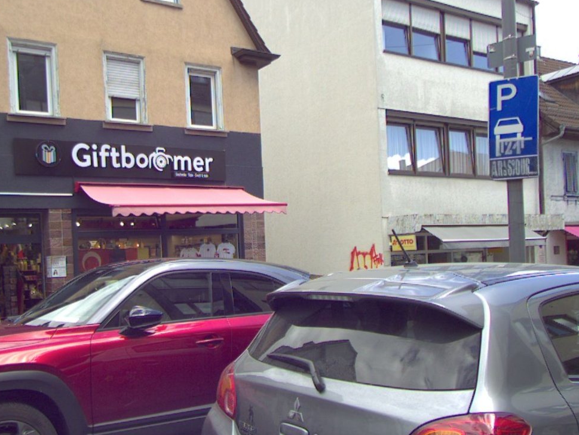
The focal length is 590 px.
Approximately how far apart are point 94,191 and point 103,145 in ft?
4.46

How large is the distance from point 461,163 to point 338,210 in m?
4.74

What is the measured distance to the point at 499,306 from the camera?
2.26m

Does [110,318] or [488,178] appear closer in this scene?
[110,318]

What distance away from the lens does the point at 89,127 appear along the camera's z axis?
39.7 feet

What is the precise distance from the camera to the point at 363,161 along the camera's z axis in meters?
18.2

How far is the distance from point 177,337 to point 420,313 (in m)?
2.17

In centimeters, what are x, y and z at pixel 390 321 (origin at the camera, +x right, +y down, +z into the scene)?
(38, 39, 235)

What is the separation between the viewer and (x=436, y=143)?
66.2 ft

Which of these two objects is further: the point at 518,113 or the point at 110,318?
the point at 518,113

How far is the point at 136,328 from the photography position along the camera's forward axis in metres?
3.85

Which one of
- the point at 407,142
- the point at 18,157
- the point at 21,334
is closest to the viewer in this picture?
the point at 21,334

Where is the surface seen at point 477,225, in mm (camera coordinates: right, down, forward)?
(5389, 276, 18421)

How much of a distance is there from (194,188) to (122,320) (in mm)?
9551

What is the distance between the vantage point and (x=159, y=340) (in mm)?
3903

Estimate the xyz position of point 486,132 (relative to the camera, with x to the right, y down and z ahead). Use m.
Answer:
(1.84, -0.77, 6.12)

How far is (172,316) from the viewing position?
4.10 m

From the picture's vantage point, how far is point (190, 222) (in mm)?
15864

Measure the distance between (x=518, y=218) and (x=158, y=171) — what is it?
486 inches

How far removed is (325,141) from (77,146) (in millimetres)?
9456

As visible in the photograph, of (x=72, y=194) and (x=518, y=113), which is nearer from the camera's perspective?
(x=518, y=113)

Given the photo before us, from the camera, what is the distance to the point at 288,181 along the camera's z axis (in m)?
20.9

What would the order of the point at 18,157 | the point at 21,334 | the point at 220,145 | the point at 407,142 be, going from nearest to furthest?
the point at 21,334 < the point at 18,157 < the point at 220,145 < the point at 407,142
